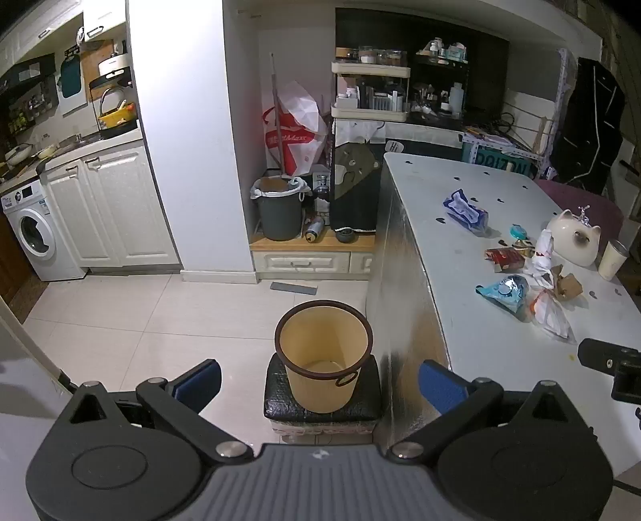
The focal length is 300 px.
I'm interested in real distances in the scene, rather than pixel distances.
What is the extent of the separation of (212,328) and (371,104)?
49.59 inches

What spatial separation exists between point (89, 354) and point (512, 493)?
70.03 inches

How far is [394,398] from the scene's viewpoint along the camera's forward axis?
0.732m

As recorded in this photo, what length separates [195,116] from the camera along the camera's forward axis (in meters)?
0.993

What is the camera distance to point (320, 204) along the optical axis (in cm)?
147.5

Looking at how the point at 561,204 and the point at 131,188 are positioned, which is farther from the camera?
the point at 131,188

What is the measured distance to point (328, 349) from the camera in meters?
0.935

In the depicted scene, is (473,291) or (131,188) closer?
(473,291)

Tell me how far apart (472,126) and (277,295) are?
132.7 cm

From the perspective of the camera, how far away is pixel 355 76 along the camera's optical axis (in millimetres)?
1070

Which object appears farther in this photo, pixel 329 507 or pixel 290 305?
pixel 290 305

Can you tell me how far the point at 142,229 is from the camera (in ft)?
4.643

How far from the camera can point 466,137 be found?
103.1 centimetres

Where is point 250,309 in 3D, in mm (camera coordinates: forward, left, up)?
(1480, 348, -86)

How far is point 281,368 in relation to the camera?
0.971 meters

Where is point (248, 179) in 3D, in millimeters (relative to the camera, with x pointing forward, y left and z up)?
(1347, 344, 547)

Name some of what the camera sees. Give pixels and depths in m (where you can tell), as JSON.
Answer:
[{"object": "black stool", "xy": [321, 417], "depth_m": 0.862}, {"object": "washing machine", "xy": [30, 233]}]

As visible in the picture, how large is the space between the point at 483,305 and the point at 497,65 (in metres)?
1.517
